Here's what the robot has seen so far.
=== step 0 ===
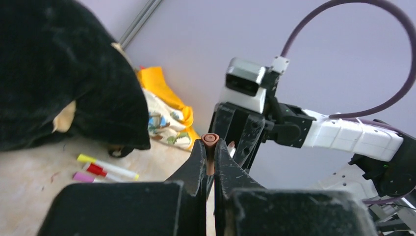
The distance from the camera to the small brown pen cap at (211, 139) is 5.4 inches.
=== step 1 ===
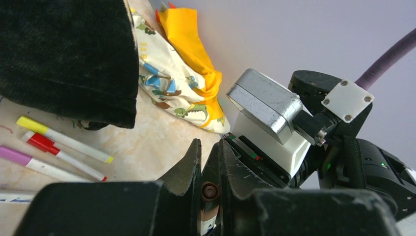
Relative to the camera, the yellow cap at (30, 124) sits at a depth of 9.9 inches.
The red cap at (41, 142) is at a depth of 9.9 inches.
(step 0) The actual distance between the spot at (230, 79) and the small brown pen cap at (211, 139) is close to 5.1 inches.
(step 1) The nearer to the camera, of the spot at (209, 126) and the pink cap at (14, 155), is the pink cap at (14, 155).
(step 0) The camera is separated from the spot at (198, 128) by 32.9 inches.
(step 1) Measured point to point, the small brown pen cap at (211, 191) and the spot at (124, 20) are 8.6 inches apart.
